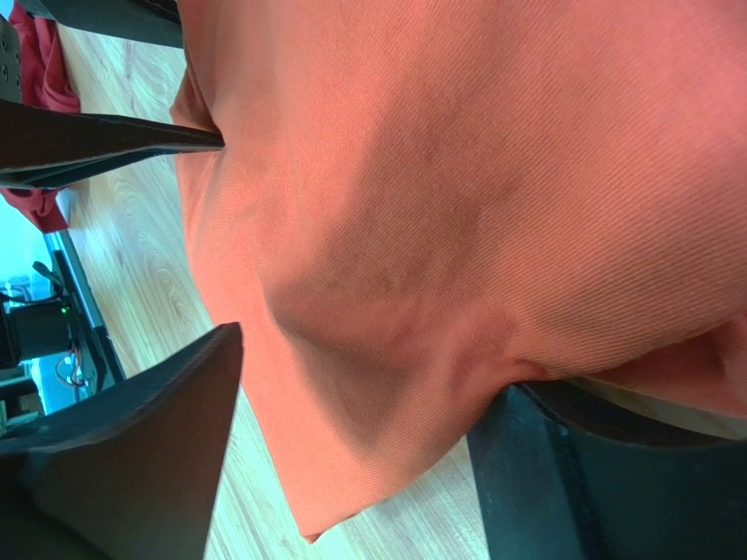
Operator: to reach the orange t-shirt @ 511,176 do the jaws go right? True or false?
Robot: True.
